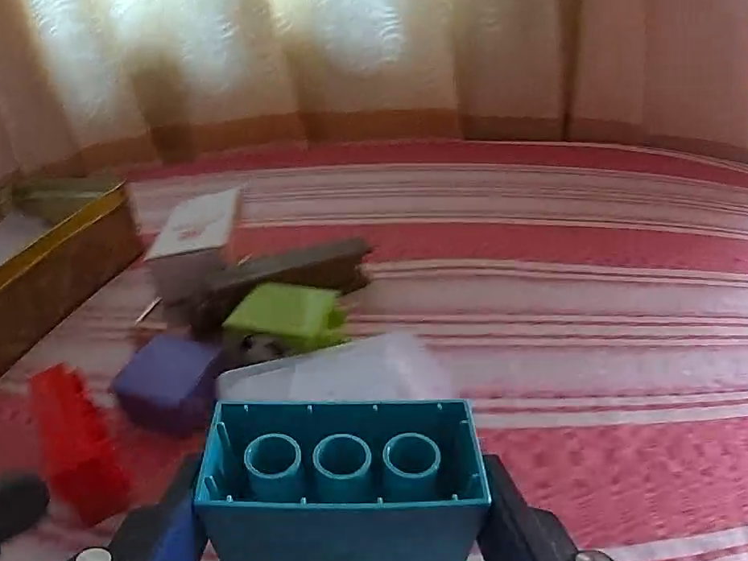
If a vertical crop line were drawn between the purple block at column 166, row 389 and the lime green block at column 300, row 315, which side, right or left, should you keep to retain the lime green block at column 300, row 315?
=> Right
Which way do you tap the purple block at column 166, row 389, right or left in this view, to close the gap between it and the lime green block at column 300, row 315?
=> Right
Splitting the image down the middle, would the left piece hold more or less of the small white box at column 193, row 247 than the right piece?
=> More
